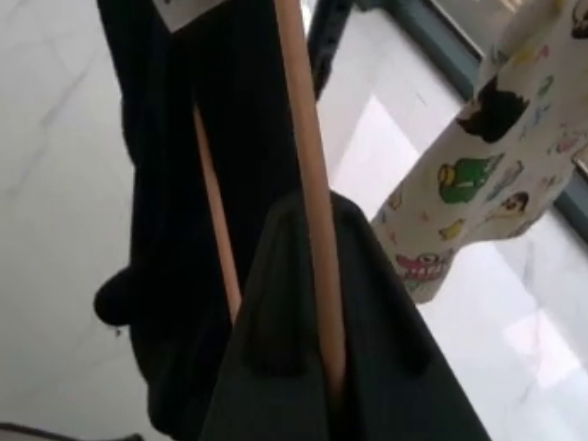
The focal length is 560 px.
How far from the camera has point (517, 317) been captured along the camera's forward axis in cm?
123.0

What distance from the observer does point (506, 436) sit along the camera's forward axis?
43.13 inches

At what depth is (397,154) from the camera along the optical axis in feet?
4.475

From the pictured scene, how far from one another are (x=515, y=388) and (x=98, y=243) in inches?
35.10

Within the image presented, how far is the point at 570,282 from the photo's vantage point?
4.308 ft

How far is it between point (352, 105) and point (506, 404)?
0.770 meters

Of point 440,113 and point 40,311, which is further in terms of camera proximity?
point 440,113

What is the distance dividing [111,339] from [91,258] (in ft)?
0.536

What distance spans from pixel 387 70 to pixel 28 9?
913 mm

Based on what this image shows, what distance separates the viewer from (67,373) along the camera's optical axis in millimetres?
950

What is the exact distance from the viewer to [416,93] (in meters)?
1.486

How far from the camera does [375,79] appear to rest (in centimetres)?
146.7

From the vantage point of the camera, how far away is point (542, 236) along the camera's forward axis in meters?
1.361

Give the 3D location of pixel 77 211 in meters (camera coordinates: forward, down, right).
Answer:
(1.085, -0.020, -0.433)

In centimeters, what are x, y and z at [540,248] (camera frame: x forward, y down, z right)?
(134.1, 6.7, 58.8)

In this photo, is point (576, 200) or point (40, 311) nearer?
point (40, 311)

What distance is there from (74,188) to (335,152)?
594 mm

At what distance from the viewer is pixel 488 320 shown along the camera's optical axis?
3.956ft

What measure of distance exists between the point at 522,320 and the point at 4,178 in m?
1.132

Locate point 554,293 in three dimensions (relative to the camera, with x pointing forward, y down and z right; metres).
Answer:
(1.287, 0.166, 0.596)
